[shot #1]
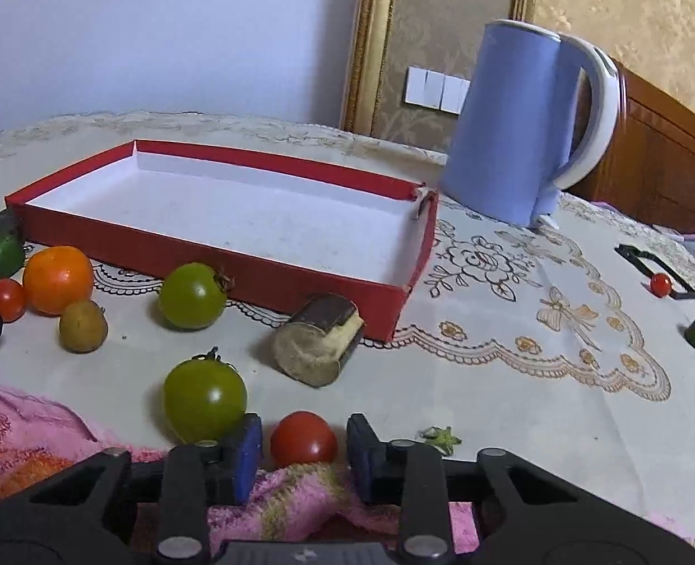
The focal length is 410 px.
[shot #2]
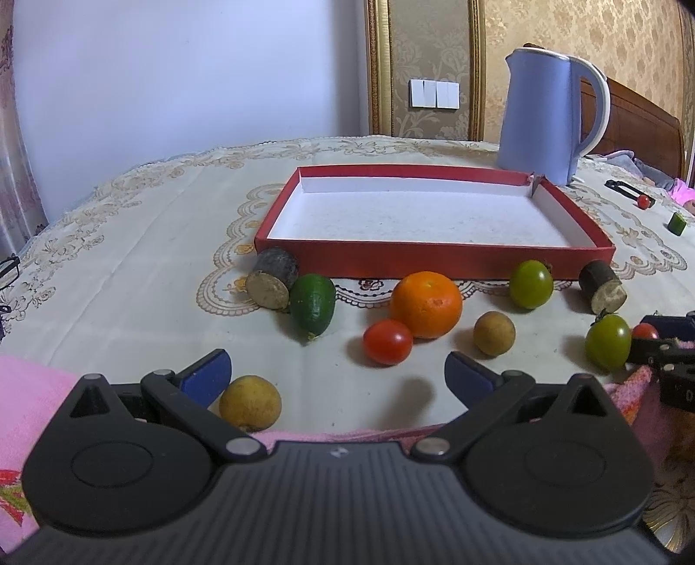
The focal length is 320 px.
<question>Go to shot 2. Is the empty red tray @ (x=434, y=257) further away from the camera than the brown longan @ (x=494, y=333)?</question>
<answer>Yep.</answer>
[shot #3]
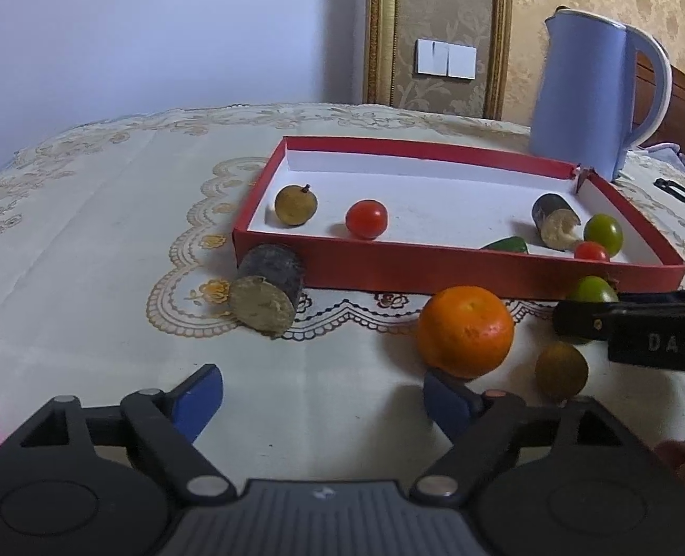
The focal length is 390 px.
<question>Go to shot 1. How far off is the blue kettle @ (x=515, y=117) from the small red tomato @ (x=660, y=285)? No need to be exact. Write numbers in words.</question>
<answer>Twenty-four centimetres.</answer>
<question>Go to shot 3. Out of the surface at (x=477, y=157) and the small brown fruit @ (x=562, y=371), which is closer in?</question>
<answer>The small brown fruit @ (x=562, y=371).</answer>
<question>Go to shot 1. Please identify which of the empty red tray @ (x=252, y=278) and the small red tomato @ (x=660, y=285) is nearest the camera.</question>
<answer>The empty red tray.</answer>
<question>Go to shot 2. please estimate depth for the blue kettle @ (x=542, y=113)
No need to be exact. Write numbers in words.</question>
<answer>Thirty-nine centimetres.</answer>
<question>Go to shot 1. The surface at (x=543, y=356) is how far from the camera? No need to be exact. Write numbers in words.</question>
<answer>Twenty-four centimetres.</answer>
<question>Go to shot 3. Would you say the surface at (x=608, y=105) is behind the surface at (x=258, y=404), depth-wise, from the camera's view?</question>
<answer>Yep.</answer>
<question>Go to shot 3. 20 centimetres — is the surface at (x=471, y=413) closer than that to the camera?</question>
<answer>Yep.</answer>
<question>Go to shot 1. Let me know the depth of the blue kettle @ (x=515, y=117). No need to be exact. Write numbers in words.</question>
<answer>Thirty-nine centimetres.</answer>
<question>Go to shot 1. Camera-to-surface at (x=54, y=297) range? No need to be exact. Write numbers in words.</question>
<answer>Nineteen centimetres.</answer>
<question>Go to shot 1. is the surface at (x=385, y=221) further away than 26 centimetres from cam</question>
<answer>Yep.</answer>
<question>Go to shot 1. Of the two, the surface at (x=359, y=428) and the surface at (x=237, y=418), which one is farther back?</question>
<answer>The surface at (x=237, y=418).</answer>
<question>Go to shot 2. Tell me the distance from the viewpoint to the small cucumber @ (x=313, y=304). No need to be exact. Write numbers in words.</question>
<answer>Nineteen centimetres.</answer>
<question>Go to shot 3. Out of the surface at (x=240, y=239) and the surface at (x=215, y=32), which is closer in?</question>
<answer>The surface at (x=240, y=239).</answer>
